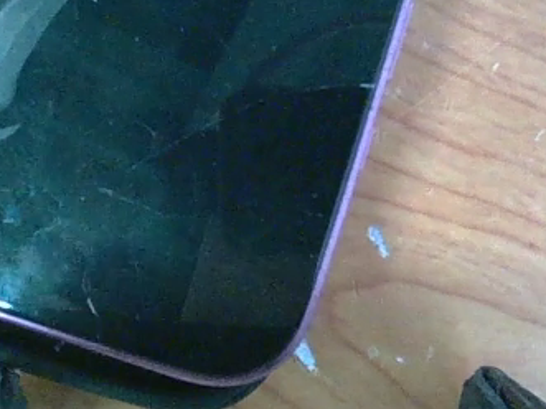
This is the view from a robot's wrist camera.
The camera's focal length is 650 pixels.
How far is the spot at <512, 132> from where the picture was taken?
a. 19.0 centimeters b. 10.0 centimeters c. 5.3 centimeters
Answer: b
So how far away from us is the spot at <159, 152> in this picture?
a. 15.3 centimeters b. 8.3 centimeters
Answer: b
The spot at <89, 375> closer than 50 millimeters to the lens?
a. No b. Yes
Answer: a
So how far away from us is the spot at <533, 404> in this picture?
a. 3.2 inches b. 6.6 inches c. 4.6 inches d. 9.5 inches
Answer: a
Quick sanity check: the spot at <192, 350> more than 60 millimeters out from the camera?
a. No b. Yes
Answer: b
